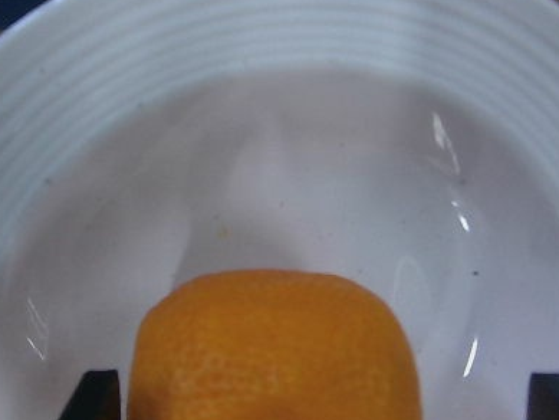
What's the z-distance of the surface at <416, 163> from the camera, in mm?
Maybe 195 millimeters.
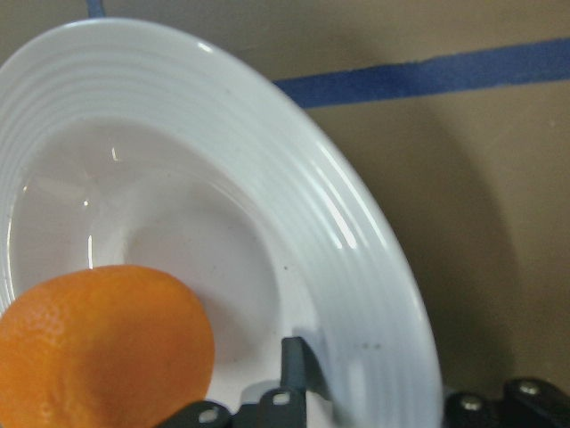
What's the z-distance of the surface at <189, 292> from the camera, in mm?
Maybe 162 millimeters.
